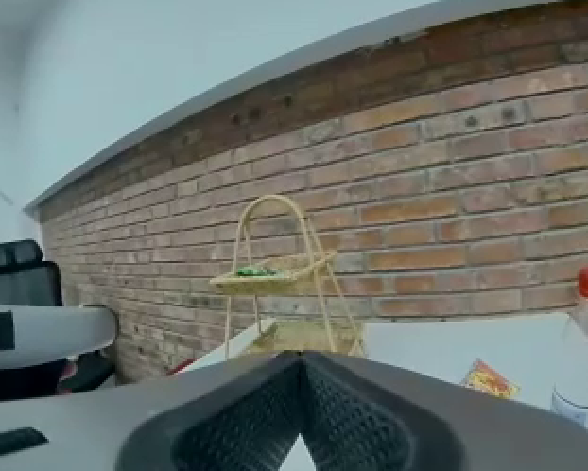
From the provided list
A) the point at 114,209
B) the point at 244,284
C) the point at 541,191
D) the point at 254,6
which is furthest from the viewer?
the point at 114,209

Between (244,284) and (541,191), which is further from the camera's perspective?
(541,191)

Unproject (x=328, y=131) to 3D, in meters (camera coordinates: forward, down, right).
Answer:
(0.715, -0.271, 0.089)

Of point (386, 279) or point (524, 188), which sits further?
point (386, 279)

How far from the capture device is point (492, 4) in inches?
16.12

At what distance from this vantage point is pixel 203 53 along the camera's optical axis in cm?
71.8

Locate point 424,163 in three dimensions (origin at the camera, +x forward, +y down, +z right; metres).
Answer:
(0.611, -0.163, 0.301)

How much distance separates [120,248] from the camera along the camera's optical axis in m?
1.30

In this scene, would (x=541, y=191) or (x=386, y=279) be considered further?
(x=386, y=279)

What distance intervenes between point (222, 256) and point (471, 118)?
0.82 m

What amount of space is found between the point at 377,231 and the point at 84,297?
1892mm

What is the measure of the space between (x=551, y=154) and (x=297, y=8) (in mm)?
664

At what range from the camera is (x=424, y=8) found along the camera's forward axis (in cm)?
44.6

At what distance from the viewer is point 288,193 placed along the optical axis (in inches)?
31.39

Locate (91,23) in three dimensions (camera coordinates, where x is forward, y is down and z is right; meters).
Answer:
(1.046, -1.039, -1.027)

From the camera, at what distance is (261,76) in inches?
27.22

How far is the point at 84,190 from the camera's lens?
1.46m

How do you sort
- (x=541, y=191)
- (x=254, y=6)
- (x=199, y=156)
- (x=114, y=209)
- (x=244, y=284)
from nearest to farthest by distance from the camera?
(x=244, y=284)
(x=541, y=191)
(x=254, y=6)
(x=199, y=156)
(x=114, y=209)

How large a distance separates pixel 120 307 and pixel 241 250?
0.95 metres

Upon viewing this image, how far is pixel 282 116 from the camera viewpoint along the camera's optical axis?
773 mm

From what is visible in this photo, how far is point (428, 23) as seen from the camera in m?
0.49

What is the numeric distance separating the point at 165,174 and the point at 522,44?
1195 mm

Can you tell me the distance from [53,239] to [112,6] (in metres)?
1.74
